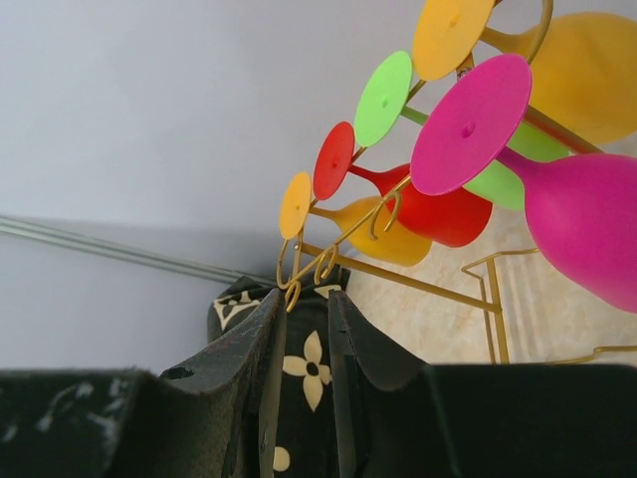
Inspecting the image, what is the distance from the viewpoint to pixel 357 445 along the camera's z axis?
0.074 metres

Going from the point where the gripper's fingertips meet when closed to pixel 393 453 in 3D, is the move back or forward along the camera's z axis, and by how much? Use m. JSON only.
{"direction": "back", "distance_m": 0.092}

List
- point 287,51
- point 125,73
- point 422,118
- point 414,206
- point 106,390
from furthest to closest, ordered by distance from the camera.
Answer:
1. point 125,73
2. point 287,51
3. point 414,206
4. point 422,118
5. point 106,390

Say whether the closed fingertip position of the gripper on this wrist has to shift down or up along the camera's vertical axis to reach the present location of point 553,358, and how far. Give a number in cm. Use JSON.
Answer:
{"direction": "down", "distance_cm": 12.1}

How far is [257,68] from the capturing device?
0.552 m

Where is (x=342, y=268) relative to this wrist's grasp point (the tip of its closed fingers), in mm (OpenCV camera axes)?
(66, 46, 847)

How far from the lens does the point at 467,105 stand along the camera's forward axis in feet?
0.661

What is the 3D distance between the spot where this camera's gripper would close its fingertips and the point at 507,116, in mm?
114

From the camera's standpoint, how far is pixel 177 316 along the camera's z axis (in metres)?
1.023

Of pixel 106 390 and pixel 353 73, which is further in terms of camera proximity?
pixel 353 73

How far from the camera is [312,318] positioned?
3.003 feet

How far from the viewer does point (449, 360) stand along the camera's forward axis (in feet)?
2.016

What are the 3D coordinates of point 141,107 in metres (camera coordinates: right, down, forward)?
(-0.282, -0.216, 0.618)

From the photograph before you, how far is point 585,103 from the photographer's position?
10.49 inches

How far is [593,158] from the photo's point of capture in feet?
0.668

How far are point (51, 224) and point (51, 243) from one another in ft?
0.163

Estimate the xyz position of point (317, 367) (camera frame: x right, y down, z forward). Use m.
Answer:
(-0.003, 0.279, 0.864)

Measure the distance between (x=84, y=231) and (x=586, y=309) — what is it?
103.3 cm

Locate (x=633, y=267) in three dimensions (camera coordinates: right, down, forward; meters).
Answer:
(0.160, 0.013, 0.196)

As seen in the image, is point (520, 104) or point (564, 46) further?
point (564, 46)

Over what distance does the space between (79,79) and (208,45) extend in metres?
0.215

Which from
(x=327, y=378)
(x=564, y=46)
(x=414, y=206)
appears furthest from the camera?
(x=327, y=378)

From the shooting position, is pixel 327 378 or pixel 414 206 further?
pixel 327 378

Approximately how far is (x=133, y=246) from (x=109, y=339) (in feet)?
0.783

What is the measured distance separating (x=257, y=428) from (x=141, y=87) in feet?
2.055

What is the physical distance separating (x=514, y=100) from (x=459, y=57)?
0.081m

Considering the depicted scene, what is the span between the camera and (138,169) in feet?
2.468
